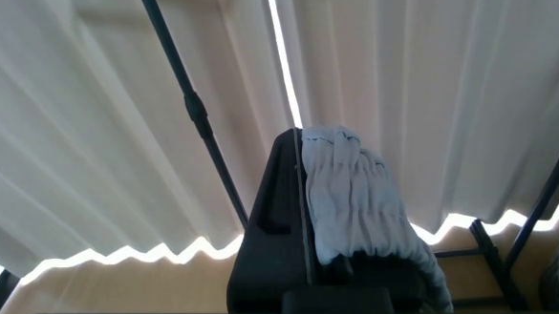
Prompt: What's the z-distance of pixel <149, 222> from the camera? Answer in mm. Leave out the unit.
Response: 1198

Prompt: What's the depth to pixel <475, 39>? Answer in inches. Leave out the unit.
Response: 25.6

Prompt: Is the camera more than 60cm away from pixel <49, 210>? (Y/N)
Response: Y

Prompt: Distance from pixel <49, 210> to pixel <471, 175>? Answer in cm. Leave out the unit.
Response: 150.9

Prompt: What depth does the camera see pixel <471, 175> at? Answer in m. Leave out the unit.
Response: 0.995

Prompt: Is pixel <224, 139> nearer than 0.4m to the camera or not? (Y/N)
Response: N

